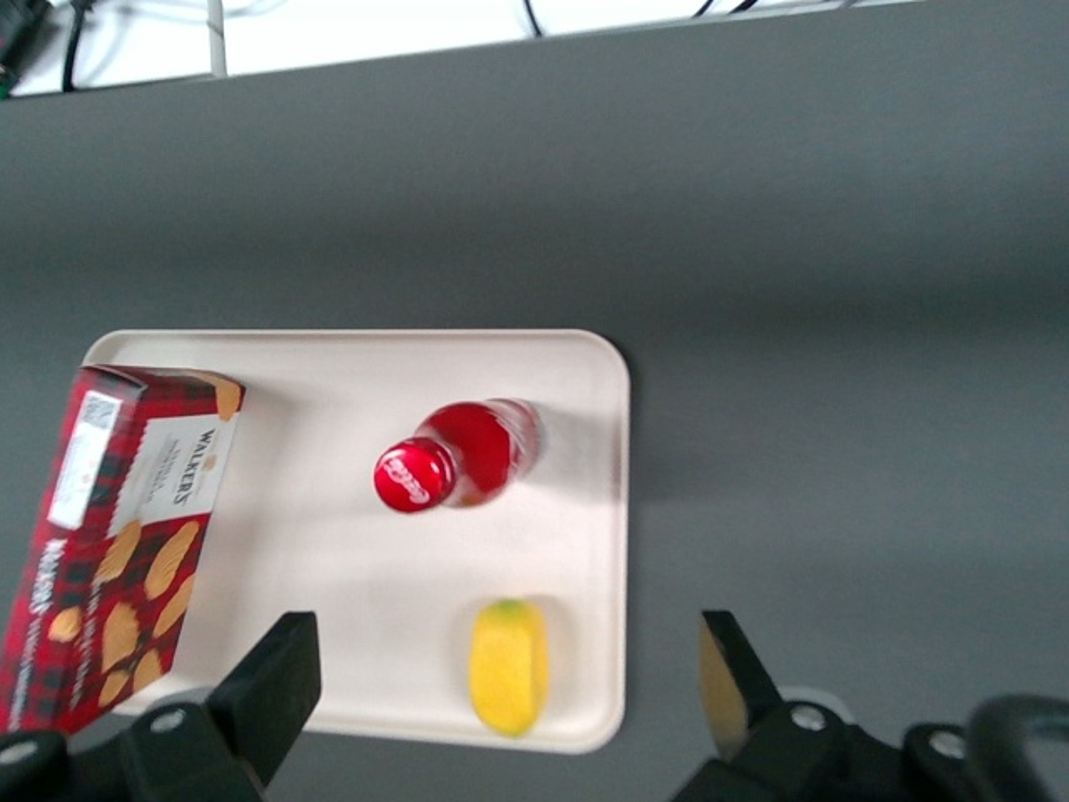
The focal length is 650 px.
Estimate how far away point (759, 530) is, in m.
0.401
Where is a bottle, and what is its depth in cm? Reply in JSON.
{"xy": [473, 446], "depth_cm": 27.9}
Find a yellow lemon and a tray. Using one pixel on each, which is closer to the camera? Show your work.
Yellow lemon: pixel (510, 652), depth: about 37.2 cm
Tray: pixel (303, 535), depth: about 43.6 cm
Comparison: 37.2 < 43.6
Closer to the camera: yellow lemon
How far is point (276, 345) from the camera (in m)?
0.438
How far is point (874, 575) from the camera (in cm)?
39.2
